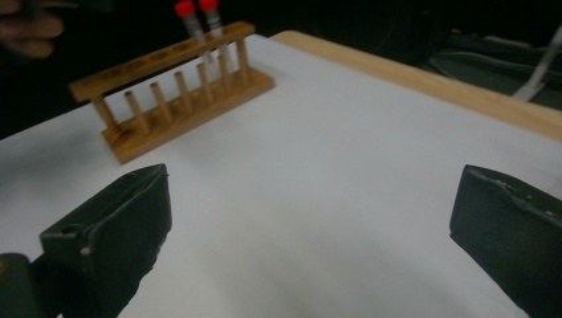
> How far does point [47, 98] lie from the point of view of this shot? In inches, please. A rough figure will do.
18 inches.
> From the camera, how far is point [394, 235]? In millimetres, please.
It's roughly 246 millimetres from the lens.
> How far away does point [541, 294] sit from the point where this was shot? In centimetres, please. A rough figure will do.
Roughly 6 centimetres from the viewpoint.
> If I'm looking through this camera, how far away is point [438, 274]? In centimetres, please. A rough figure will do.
Depth: 22 centimetres.
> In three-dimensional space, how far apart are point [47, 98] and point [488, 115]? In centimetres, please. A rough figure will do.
I'd say 66 centimetres.
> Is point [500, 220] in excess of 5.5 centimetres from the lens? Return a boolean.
true
